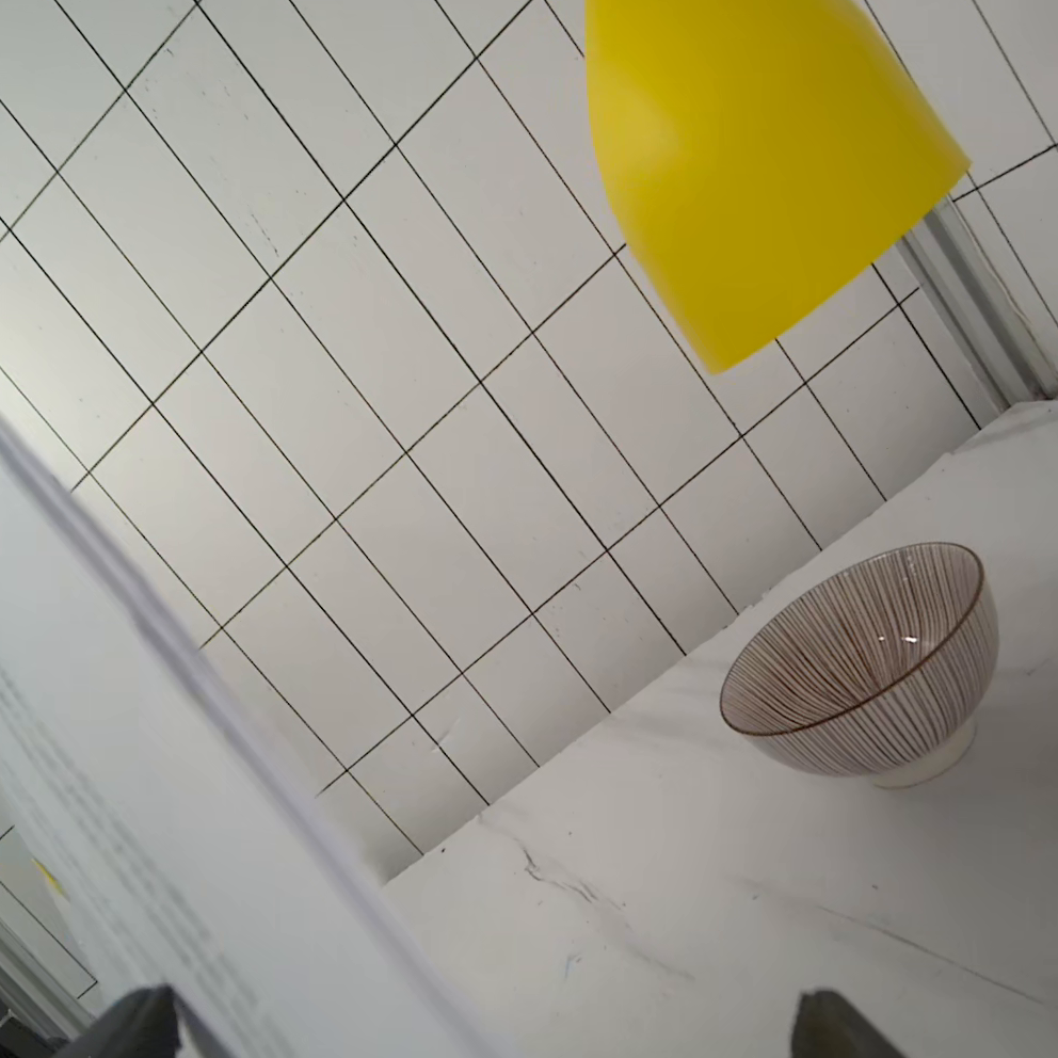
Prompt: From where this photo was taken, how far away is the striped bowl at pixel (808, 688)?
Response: approximately 348 millimeters

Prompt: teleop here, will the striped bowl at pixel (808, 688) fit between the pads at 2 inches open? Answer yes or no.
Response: no

